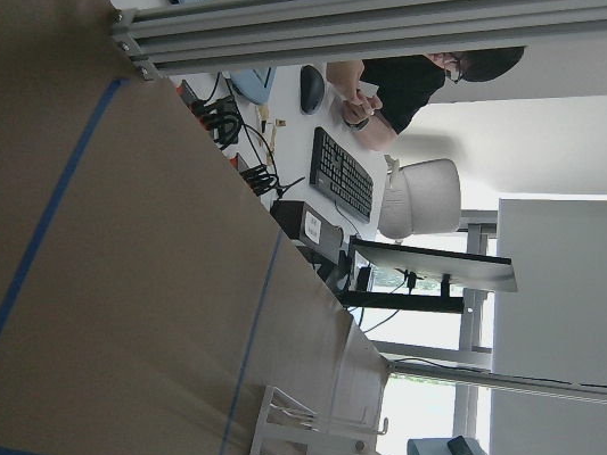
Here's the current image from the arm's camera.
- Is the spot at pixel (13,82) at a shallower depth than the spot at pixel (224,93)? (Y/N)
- Y.
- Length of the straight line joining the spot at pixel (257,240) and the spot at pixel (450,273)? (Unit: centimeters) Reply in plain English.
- Roughly 54.7 cm.
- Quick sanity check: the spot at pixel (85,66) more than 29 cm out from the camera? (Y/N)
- Y.
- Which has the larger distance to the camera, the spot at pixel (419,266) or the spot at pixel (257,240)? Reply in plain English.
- That would be the spot at pixel (419,266).
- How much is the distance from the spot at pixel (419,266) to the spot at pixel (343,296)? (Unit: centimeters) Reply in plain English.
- That's roughly 25.3 cm.
